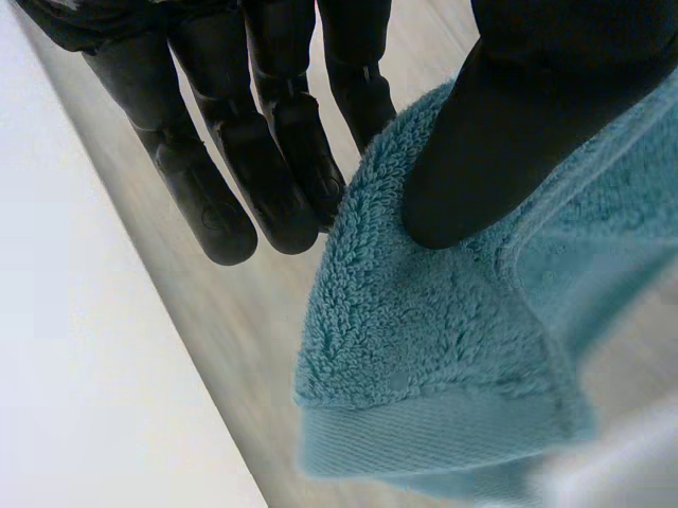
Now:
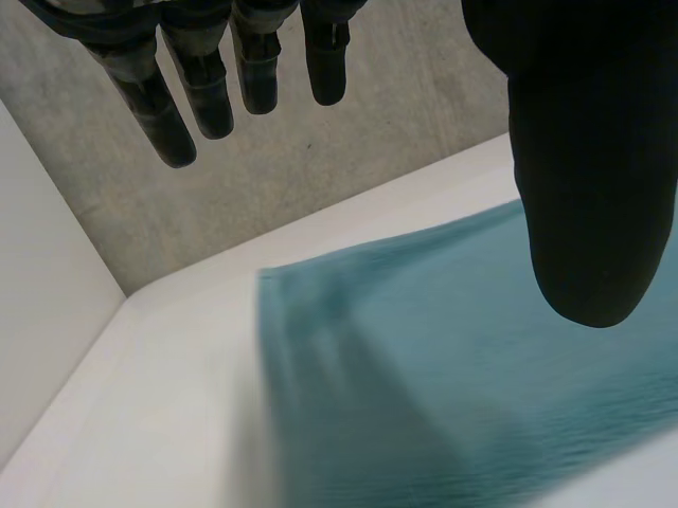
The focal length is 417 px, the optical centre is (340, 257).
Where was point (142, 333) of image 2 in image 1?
out of view
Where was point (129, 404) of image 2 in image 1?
out of view
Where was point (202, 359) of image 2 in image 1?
out of view
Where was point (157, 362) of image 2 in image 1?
out of view
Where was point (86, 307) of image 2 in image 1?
out of view
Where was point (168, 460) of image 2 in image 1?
out of view
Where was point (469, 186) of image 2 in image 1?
out of view
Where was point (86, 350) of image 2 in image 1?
out of view
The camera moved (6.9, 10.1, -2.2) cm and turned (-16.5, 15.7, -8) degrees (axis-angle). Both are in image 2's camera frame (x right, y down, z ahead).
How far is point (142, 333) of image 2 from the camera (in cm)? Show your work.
Same point in image 1: out of view, so can't triangulate
Depth ≈ 47.5 cm
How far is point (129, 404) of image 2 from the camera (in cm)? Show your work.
Same point in image 1: out of view, so can't triangulate
Depth ≈ 34.4 cm
